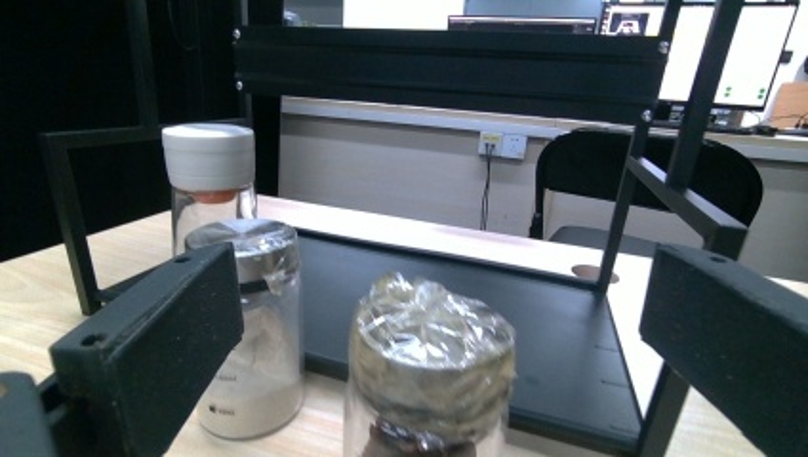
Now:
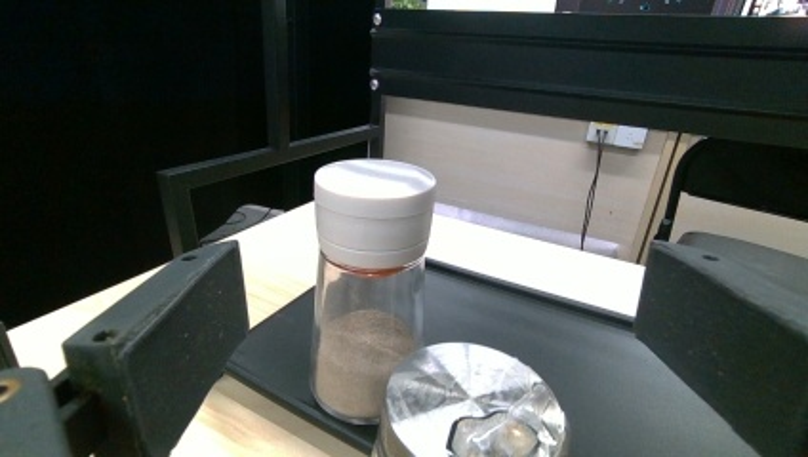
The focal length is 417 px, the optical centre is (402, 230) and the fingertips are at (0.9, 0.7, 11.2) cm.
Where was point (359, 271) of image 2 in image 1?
[199, 193]
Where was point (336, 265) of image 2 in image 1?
[182, 192]
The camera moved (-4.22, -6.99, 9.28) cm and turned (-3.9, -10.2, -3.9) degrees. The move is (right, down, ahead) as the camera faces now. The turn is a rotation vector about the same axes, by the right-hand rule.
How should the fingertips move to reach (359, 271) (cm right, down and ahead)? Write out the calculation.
Same point in image 1: (199, 193)
Lens distortion: small
With the camera's turn undone = (199, 193) rotated by (3.9, 10.2, 3.9) degrees = (287, 157)
Shift in y = 157 - 271 = -114 px
Pixels from centre = 157 - 230 = -73 px
Depth = (focal length * move down - pixels from centre * move ahead) / shift = (417 * (-6.99) - (-73) * 9.28) / (-114) = (-2914.83 - (-677.44)) / (-114) = -2237.39 / (-114) = 19.6 cm
Right of the camera = (x - centre x) * depth / focal length = (359 - 402) * 19.6 / 417 = -2.0 cm
Down from the camera = (y - centre y) * depth / focal length = (271 - 230) * 19.6 / 417 = 1.9 cm
Offset = (right, down, depth) - fingertips = (-2.0, 1.9, 19.6) - (0.9, 0.7, 11.2) = (-2.9, 1.2, 8.4) cm
Between the fingers? no
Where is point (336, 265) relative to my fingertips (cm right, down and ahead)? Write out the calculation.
Same point in image 1: (182, 192)
Lens distortion: small
With the camera's turn undone = (182, 192) rotated by (3.9, 10.2, 3.9) degrees = (272, 155)
Shift in y = 155 - 265 = -110 px
Pixels from centre = 155 - 230 = -75 px
Depth = (focal length * move down - pixels from centre * move ahead) / shift = (417 * (-6.99) - (-75) * 9.28) / (-110) = (-2914.83 - (-696)) / (-110) = -2218.83 / (-110) = 20.2 cm
Right of the camera = (x - centre x) * depth / focal length = (336 - 402) * 20.2 / 417 = -3.2 cm
Down from the camera = (y - centre y) * depth / focal length = (265 - 230) * 20.2 / 417 = 1.7 cm
Offset = (right, down, depth) - fingertips = (-3.2, 1.7, 20.2) - (0.9, 0.7, 11.2) = (-4.1, 1.0, 9.0) cm
Between the fingers? no
